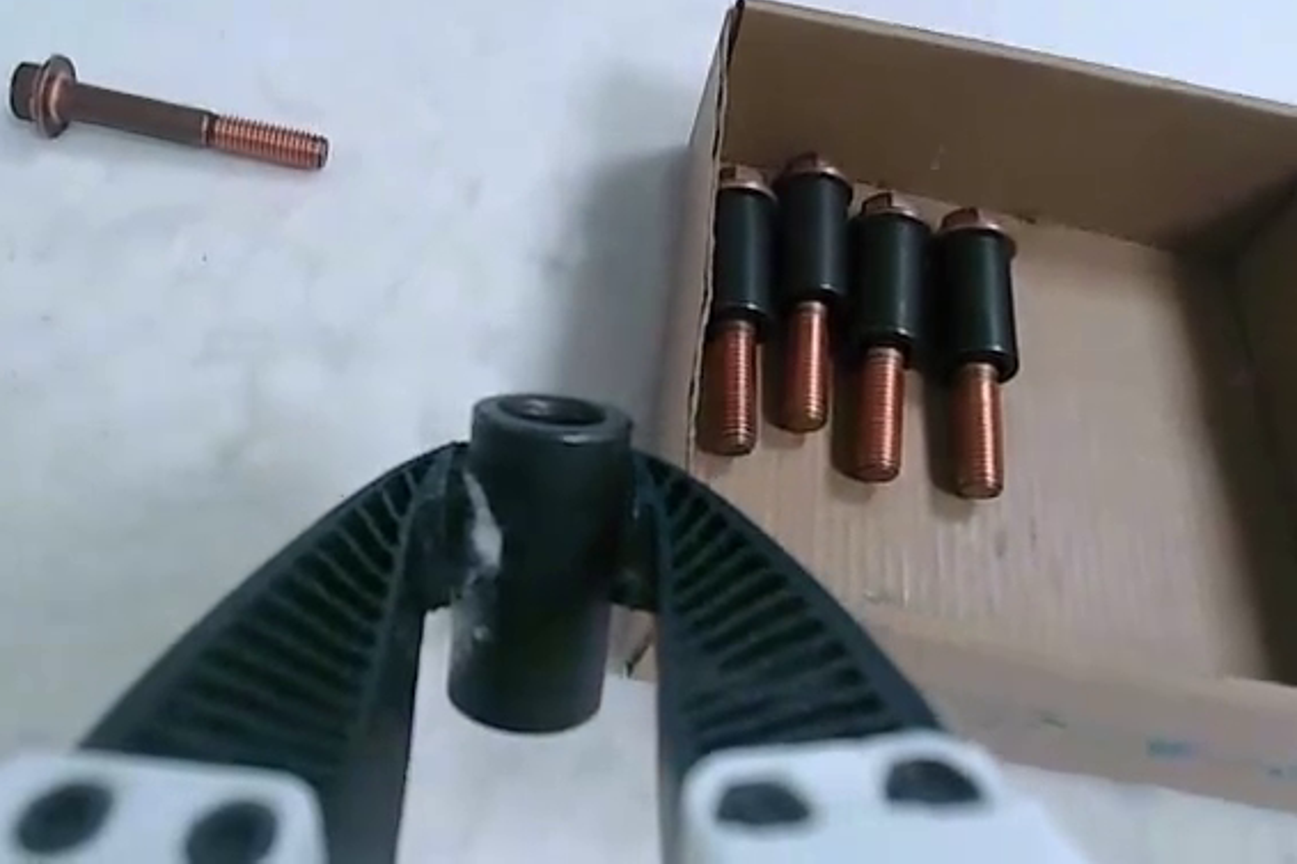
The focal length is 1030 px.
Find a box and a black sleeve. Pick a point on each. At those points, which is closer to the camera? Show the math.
Box: at (1117, 154), depth: about 25.9 cm
Black sleeve: at (541, 553), depth: about 12.3 cm
Compare the depths: 12.3 < 25.9
Answer: black sleeve
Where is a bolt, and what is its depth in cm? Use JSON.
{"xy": [168, 122], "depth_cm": 25.5}
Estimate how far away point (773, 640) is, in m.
0.095
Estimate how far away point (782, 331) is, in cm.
24.2
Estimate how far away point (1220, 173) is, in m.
0.259
